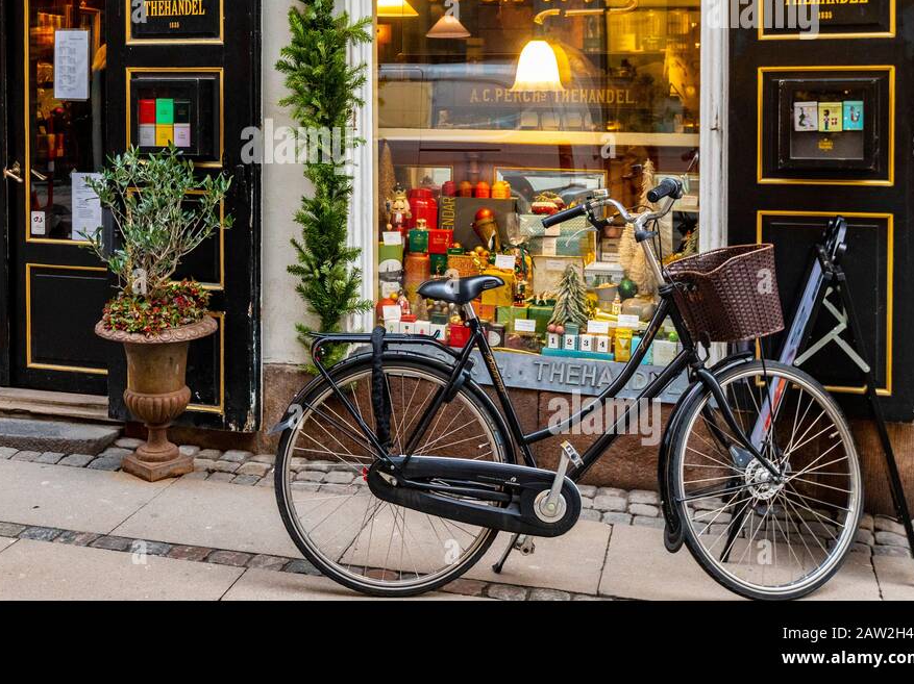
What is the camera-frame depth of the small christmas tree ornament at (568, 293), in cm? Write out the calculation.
Opposite edges: (581, 267), (564, 332)
Real size across the line of sight ≈ 34.3 cm
Apparent size = √((581 - 564)² + (332 - 267)²) = 67 px
Focal length ≈ 1230 px
Distance = focal length · real size / apparent size = 1230 · 34.3 / 67 = 629.7 cm
